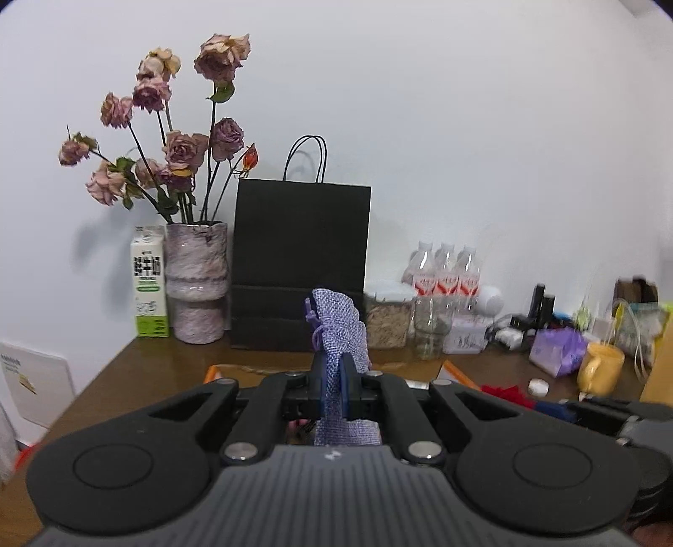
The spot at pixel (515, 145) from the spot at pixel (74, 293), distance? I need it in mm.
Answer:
1272 mm
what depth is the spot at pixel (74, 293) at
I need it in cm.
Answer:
63.7 cm
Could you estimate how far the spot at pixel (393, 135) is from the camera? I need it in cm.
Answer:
66.1 cm
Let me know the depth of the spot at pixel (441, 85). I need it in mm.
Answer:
642 mm
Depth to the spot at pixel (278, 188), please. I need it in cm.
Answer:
56.5 cm
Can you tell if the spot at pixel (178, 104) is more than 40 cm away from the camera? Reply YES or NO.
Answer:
YES
